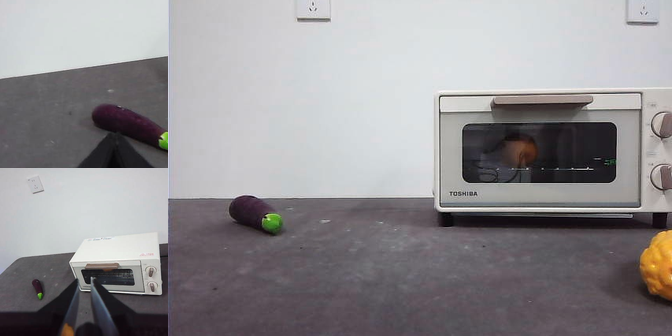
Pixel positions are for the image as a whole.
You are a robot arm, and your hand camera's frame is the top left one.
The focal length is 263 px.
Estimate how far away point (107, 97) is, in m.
0.582
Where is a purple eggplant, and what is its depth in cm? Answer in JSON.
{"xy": [129, 123], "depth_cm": 41.9}
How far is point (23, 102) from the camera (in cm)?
60.0
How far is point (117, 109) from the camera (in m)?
0.446
